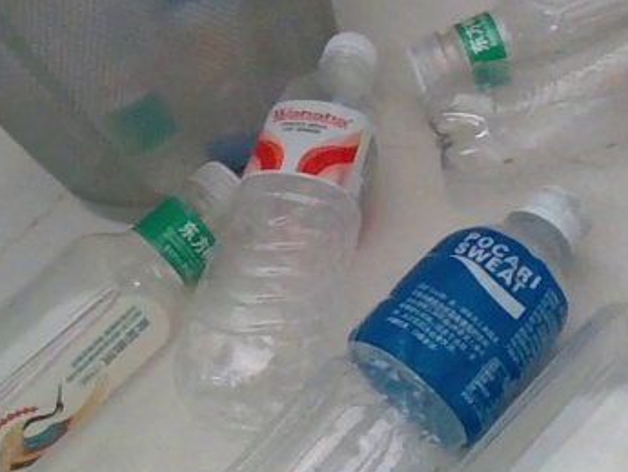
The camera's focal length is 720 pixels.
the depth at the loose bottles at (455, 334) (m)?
Approx. 0.263 meters.
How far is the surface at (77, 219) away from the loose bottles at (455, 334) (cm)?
Approx. 29.5 centimeters.
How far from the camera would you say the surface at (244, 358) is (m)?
Approx. 0.300 meters.
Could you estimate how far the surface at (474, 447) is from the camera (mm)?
Approx. 241 millimeters.
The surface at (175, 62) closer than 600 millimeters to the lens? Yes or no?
Yes.
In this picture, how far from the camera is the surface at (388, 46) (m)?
Approx. 0.467 meters.
